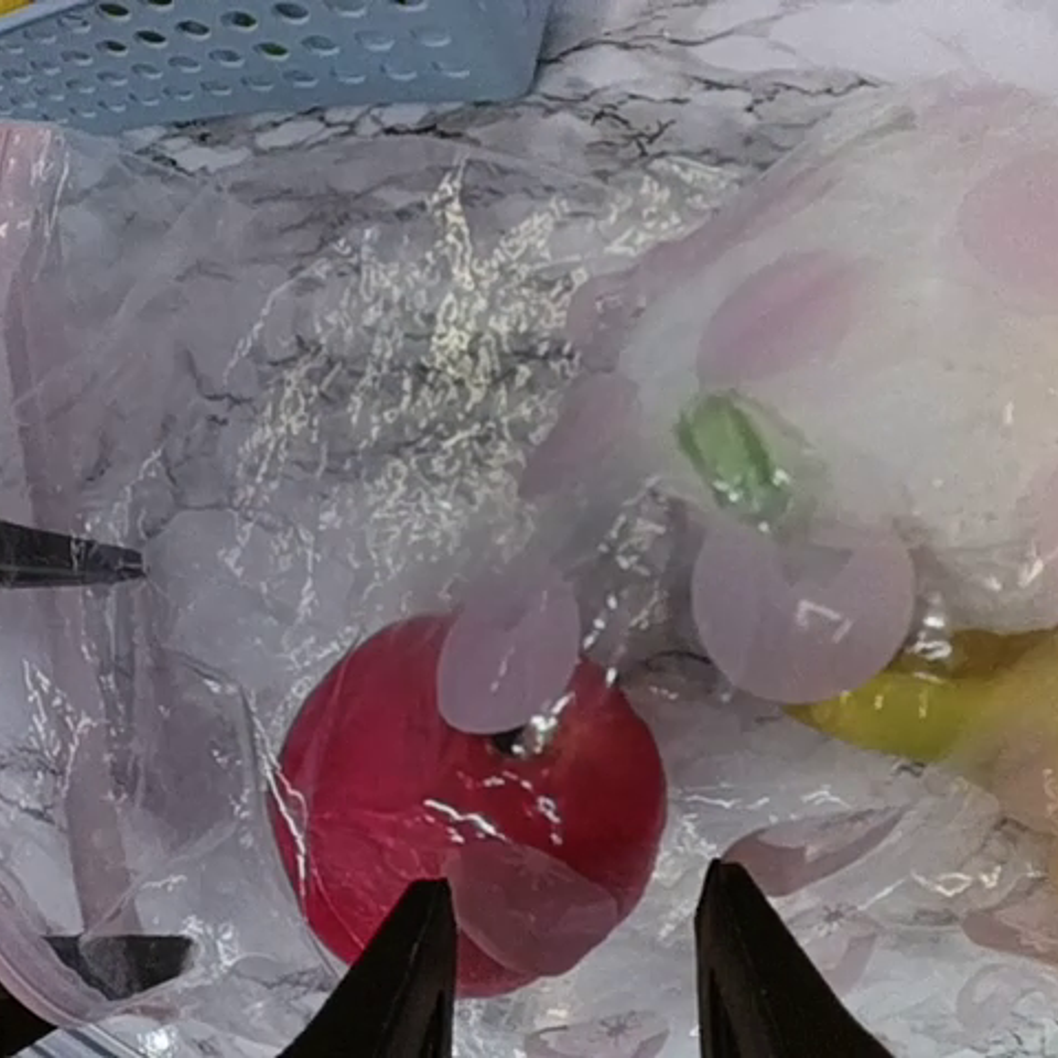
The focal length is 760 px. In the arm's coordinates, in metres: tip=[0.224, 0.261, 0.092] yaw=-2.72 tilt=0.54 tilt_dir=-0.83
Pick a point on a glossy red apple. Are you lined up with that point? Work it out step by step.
Glossy red apple: at (543, 827)
Where the gripper would land: (601, 839)
Offset right in the picture: about -0.009 m
Offset up in the picture: about 0.003 m
Picture right, in the arm's axes = (cos(yaw), sin(yaw)) = (cos(-2.72), sin(-2.72)) = (-0.912, -0.409)
Picture up, in the arm's axes = (-sin(yaw), cos(yaw)) = (0.409, -0.912)
Move = offset right * picture right + offset up * picture up = -0.009 * (-0.912, -0.409) + 0.003 * (0.409, -0.912) = (0.009, 0.001) m
Goal = tip + move = (0.224, 0.261) + (0.009, 0.001) = (0.233, 0.262) m
Length of the move = sqrt(0.009^2 + 0.001^2) = 0.009 m
Lined up (within 0.02 m)? 0.009 < 0.02, so yes
